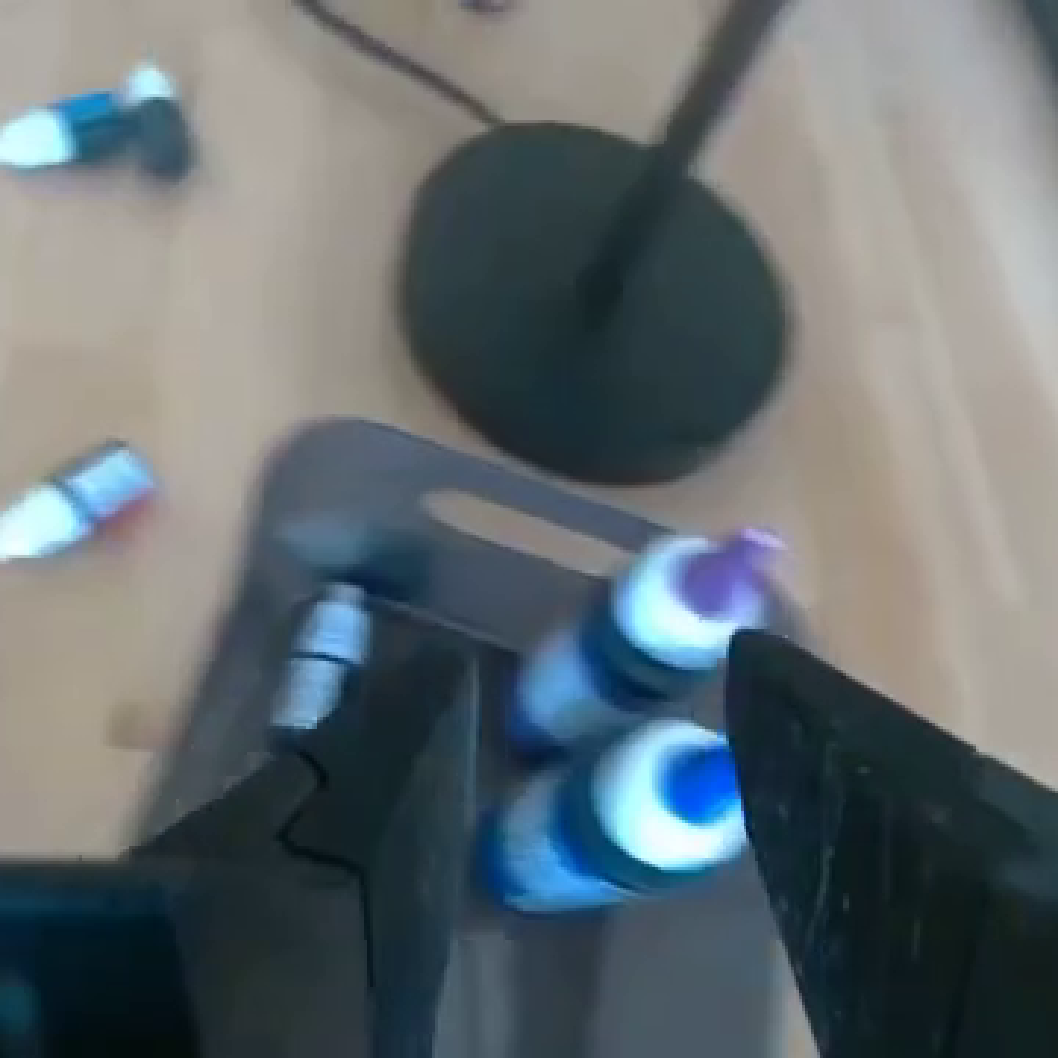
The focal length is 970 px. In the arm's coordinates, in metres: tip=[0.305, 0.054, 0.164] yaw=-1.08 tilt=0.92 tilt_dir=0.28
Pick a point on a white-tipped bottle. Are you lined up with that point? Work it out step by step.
White-tipped bottle: at (618, 824)
Spot straight below the gripper: (368, 920)
Error right in the image ~ 0.036 m
Error up in the image ~ 0.007 m
Image right, in the arm's axes = (cos(yaw), sin(yaw)) = (cos(-1.08), sin(-1.08)) = (0.471, -0.882)
Image up, in the arm's axes = (-sin(yaw), cos(yaw)) = (0.882, 0.471)
Move = error right * image right + error up * image up = 0.036 * (0.471, -0.882) + 0.007 * (0.882, 0.471) = (0.023, -0.028) m
New position = tip + move = (0.305, 0.054) + (0.023, -0.028) = (0.328, 0.026) m
Length of the move = sqrt(0.023**2 + (-0.028)**2) = 0.036 m
Lined up (within 0.02 m)? 0.036 >= 0.02, so no
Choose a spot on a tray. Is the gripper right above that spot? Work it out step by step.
Tray: at (639, 980)
Spot straight below the gripper: (368, 920)
Error right in the image ~ 0.077 m
Error up in the image ~ -0.011 m
Image right, in the arm's axes = (cos(yaw), sin(yaw)) = (cos(-1.08), sin(-1.08)) = (0.471, -0.882)
Image up, in the arm's axes = (-sin(yaw), cos(yaw)) = (0.882, 0.471)
Move = error right * image right + error up * image up = 0.077 * (0.471, -0.882) + (-0.011) * (0.882, 0.471) = (0.027, -0.073) m
New position = tip + move = (0.305, 0.054) + (0.027, -0.073) = (0.332, -0.019) m
Length of the move = sqrt(0.027**2 + (-0.073)**2) = 0.078 m
Lined up (within 0.02 m)? 0.078 >= 0.02, so no
